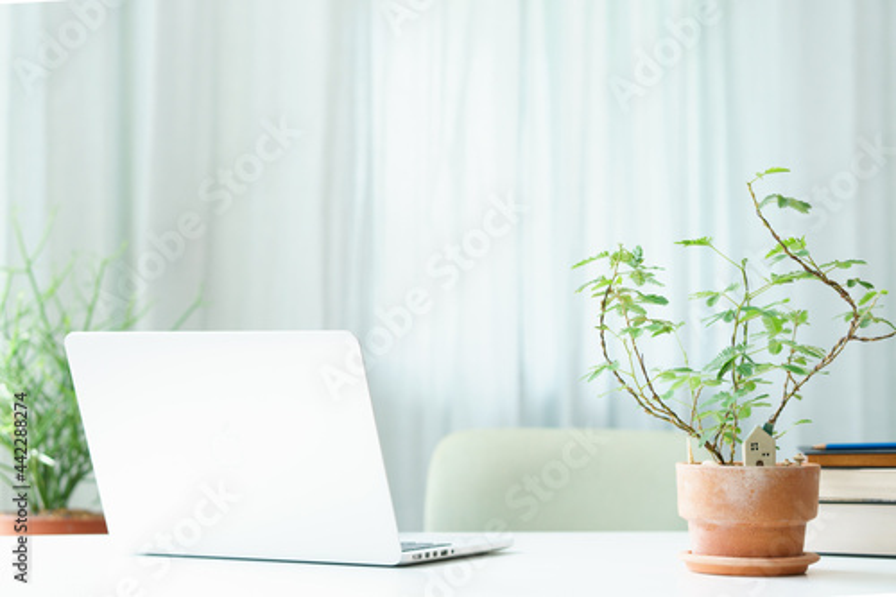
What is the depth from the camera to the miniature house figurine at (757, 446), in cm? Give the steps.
Edges: (759, 426), (759, 466)
Physical span across the line of sight ~ 3.6 cm
Apparent span = 466 - 426 = 40 px
Focal length ~ 2410 px
Distance = focal length * physical span / apparent span = 2410 * 3.6 / 40 = 216.9 cm
